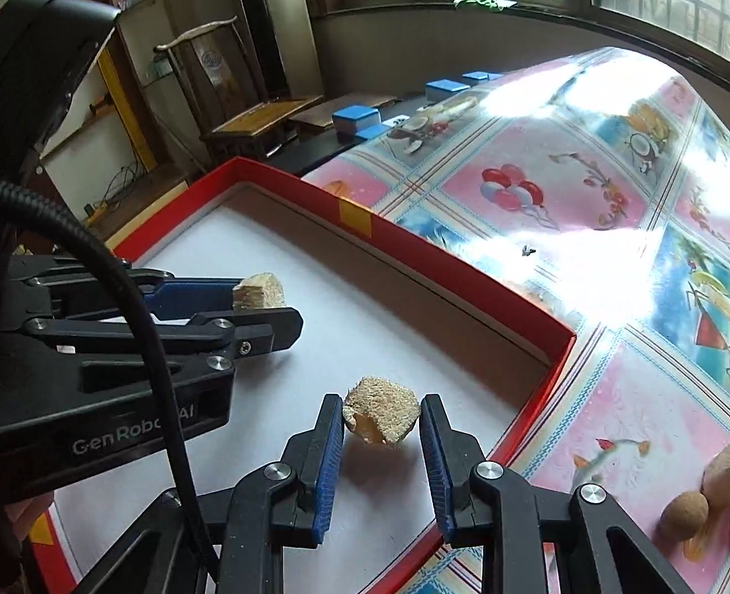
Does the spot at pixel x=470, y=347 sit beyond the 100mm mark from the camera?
yes
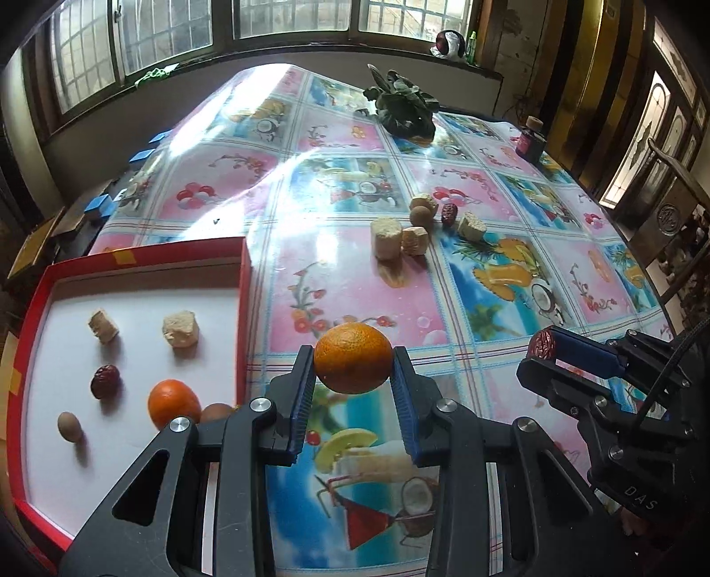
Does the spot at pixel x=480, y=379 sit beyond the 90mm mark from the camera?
yes
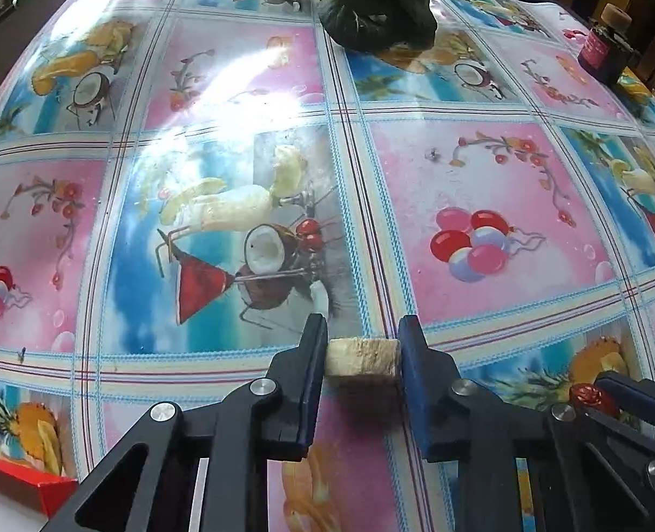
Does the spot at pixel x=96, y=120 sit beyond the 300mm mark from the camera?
no
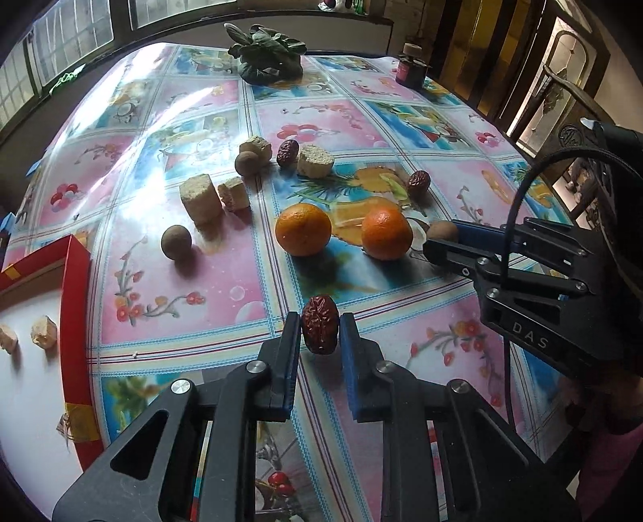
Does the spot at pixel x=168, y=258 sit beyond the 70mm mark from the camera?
yes
